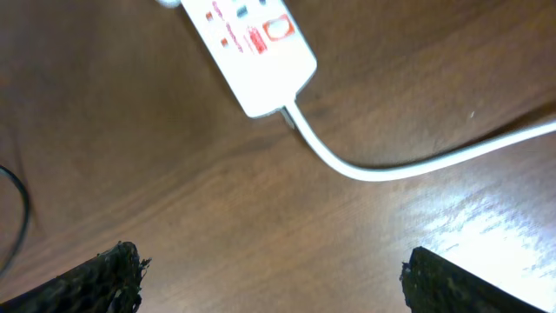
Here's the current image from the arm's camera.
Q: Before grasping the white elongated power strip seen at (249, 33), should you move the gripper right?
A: No.
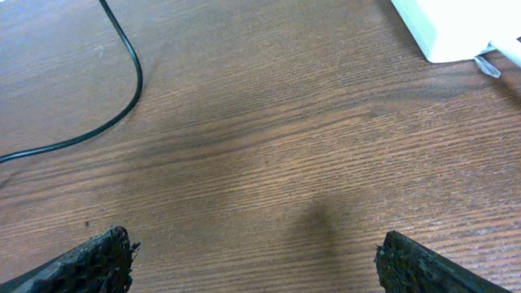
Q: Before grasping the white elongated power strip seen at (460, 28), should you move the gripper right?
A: Yes.
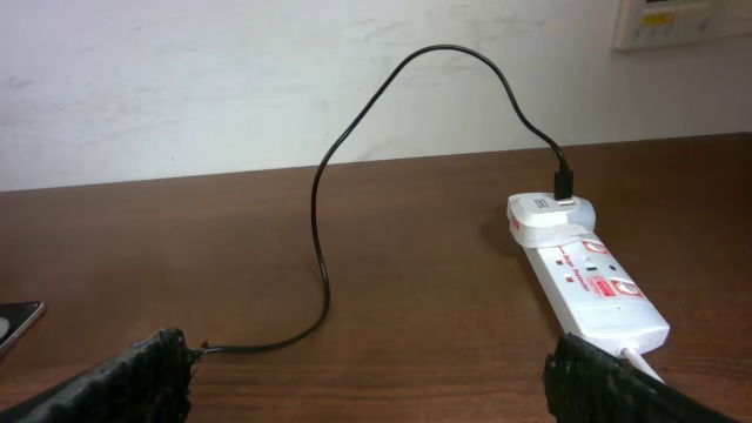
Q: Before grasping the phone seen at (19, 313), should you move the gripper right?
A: No.
